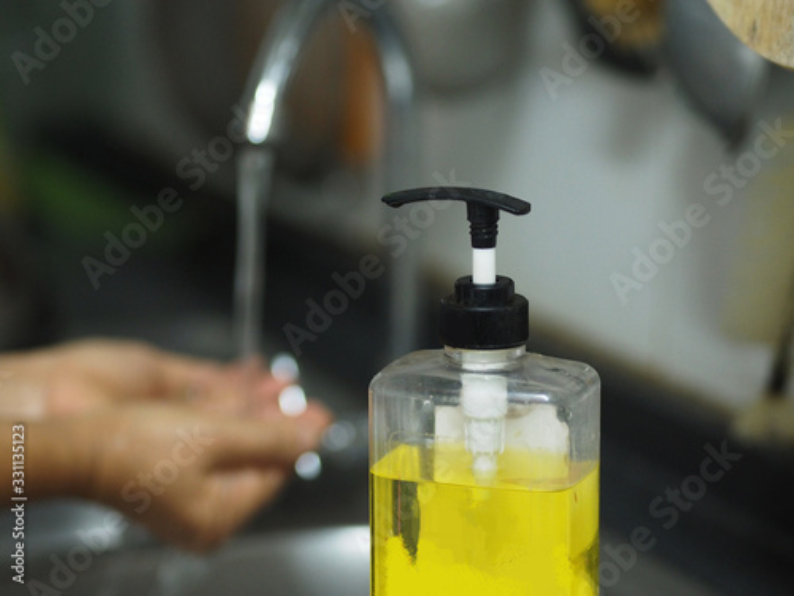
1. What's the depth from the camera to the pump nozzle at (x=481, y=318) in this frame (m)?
It's about 0.555 meters away.
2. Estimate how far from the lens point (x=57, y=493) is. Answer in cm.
Point (x=57, y=493) sits about 82.2 centimeters away.
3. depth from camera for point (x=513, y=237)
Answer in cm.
The camera is 80.5 centimeters from point (x=513, y=237).
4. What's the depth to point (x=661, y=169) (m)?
0.744 meters.
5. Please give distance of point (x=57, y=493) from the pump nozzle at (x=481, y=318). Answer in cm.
Best guess: 34.7 centimeters.
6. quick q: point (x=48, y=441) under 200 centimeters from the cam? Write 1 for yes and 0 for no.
1
